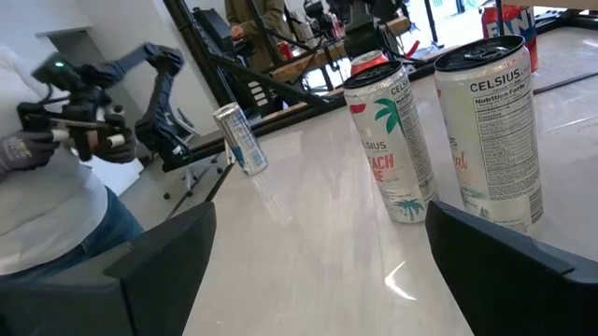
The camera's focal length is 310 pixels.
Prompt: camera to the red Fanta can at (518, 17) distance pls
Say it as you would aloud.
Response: forty-five centimetres

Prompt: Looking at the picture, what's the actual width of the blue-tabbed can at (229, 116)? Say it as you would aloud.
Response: five centimetres

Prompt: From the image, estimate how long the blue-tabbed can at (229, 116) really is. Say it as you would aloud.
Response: fifteen centimetres

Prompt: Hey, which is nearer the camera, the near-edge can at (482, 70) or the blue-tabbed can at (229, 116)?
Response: the near-edge can

